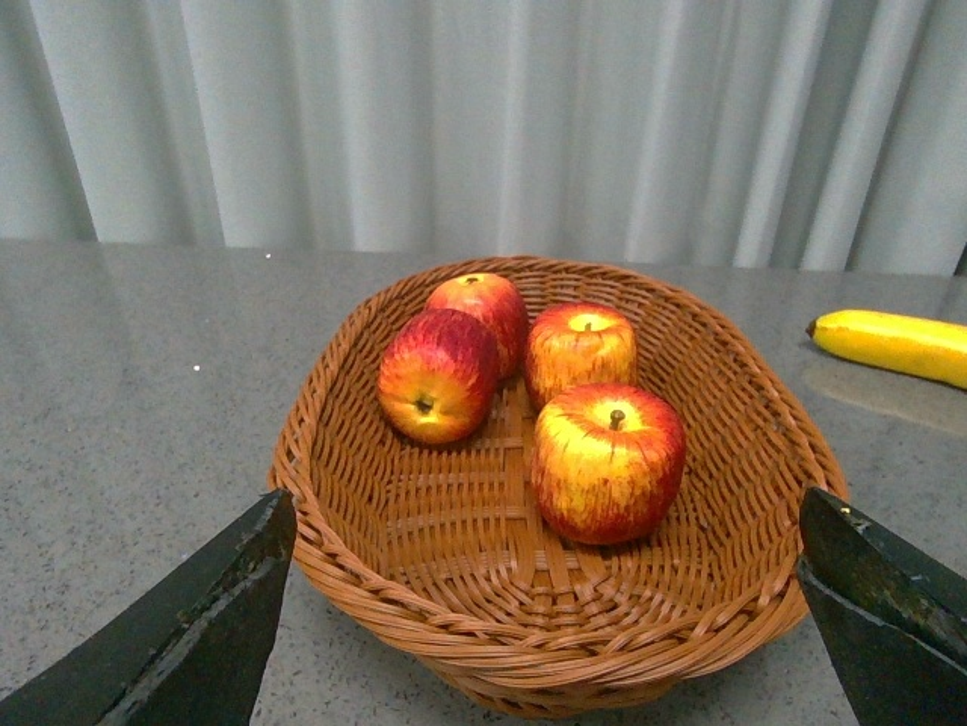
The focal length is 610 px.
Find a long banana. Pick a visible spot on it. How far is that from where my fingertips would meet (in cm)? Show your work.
Where the fingertips would meet: pixel (536, 499), depth ≈ 10.2 cm
Long banana: pixel (917, 347), depth ≈ 43.9 cm
Ahead = object depth − fingertip depth = 43.9 − 10.2 = 33.7 cm
Right of the fingertips ≈ 31.0 cm
Down from the fingertips ≈ -4.0 cm
Total distance = √(ahead² + right² + down²) = √(33.7² + 31.0² + (-4.0)²) = 46.0 cm
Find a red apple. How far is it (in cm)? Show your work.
Location: (579, 341)
Edges: (524, 364), (633, 332)
Span in the image = √((633 − 524)² + (364 − 332)²) = 114 px
True span ≈ 6.4 cm
Depth = focal length × true span ÷ span in the image = 610 × 6.4 ÷ 114 = 34.2 cm
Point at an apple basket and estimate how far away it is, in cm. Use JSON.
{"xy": [425, 540], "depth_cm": 27.9}
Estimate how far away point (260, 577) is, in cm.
8.5
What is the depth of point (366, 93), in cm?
59.6
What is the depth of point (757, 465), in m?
0.280
